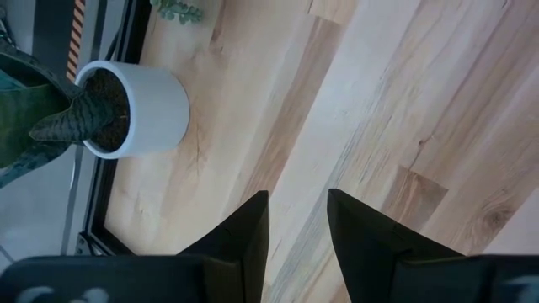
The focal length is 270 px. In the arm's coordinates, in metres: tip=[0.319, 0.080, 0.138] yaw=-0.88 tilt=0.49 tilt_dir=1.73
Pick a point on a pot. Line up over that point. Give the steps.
Pot: at (135, 109)
Going straight down, the gripper lands at: (354, 159)
Error right in the picture ≈ -0.188 m
Error up in the picture ≈ 0.046 m
Picture right, in the arm's axes = (cos(yaw), sin(yaw)) = (cos(-0.88), sin(-0.88)) = (0.637, -0.771)
Picture up, in the arm's axes = (-sin(yaw), cos(yaw)) = (0.771, 0.637)
Move = error right × picture right + error up × picture up = -0.188 × (0.637, -0.771) + 0.046 × (0.771, 0.637) = (-0.084, 0.174) m
New position = tip + move = (0.319, 0.080) + (-0.084, 0.174) = (0.235, 0.254) m
Length of the move = √((-0.084)² + 0.174²) = 0.193 m
Lined up before the move (within 0.02 m)? 0.193 ≥ 0.02, so no
